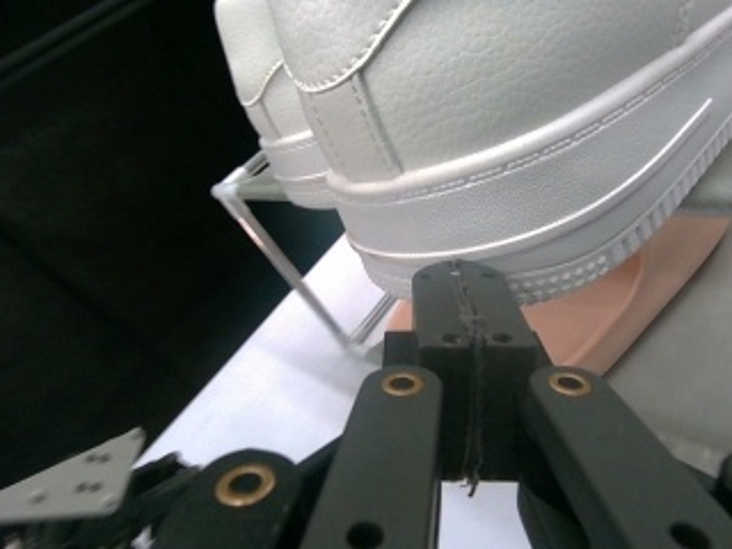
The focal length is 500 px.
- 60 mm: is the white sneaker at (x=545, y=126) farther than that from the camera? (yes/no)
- yes
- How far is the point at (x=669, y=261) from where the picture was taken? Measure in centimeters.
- 30.8 cm from the camera.
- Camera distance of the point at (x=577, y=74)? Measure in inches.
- I'd estimate 3.9 in.
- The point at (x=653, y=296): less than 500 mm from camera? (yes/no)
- yes
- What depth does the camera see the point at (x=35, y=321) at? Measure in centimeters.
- The depth is 111.8 cm.
